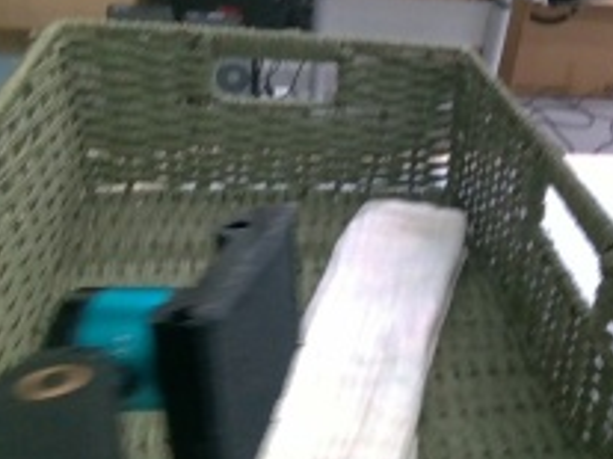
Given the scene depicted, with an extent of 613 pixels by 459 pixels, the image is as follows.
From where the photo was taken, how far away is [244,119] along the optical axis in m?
0.443

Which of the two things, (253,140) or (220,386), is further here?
(253,140)

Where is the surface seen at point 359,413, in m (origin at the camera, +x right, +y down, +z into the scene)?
(0.025, 0.083, 0.291)

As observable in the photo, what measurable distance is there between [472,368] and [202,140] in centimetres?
23.6

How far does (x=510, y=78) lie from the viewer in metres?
2.493

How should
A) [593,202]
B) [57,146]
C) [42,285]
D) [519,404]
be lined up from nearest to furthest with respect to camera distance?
[593,202] → [519,404] → [42,285] → [57,146]

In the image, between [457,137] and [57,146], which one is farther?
[457,137]

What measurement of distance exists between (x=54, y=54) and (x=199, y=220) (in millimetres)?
127

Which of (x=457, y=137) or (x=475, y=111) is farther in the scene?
(x=457, y=137)

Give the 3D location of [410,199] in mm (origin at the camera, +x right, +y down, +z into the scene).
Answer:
(77, -22, 469)

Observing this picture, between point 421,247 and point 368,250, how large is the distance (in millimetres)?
33

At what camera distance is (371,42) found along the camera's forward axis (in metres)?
0.416

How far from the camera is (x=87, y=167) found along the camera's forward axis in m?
0.441

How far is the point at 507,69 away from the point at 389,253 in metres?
2.344

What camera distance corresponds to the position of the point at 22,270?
32.2 cm

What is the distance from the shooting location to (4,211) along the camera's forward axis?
0.982ft

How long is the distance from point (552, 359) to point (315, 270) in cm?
15.6

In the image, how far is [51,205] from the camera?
0.368m

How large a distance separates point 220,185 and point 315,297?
145 millimetres

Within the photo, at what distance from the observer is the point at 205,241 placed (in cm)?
41.9

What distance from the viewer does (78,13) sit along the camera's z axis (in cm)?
248.3

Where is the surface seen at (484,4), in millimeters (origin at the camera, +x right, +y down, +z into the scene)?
(572, -728, 1990)

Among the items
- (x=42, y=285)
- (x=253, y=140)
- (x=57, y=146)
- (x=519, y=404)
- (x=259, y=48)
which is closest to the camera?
(x=519, y=404)
